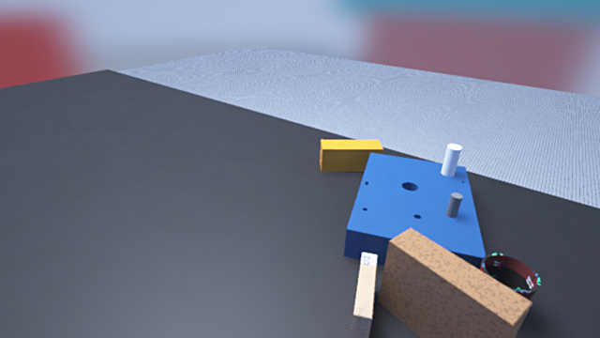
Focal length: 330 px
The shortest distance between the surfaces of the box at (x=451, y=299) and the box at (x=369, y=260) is 0.8 centimeters.
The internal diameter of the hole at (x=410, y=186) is 2.4 centimeters.
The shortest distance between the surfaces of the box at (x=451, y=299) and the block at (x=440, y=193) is 2.9 centimeters.
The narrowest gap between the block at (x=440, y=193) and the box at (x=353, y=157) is 0.7 centimeters.
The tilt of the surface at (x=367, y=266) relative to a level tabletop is 0 deg.
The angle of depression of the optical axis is 29 deg.
